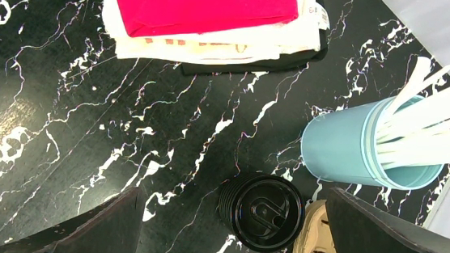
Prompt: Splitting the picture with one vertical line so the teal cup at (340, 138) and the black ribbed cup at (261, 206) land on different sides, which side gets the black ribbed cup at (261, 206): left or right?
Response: Left

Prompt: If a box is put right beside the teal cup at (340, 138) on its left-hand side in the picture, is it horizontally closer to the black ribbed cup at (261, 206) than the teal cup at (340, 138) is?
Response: Yes

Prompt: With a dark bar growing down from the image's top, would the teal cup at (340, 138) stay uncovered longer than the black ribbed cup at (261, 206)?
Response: No

